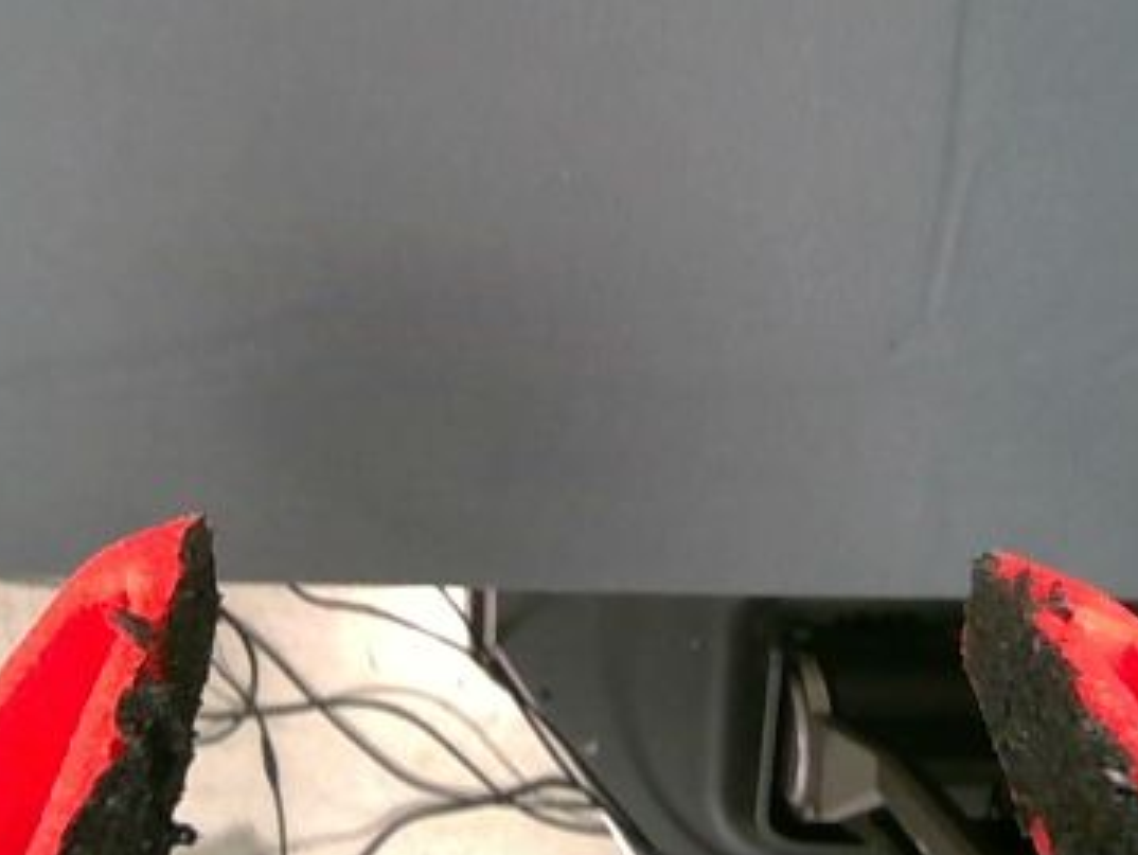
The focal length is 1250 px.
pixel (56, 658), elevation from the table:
7.9 inches
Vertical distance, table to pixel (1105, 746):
8.1 inches
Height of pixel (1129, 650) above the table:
7.8 inches
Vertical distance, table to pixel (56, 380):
0.0 inches
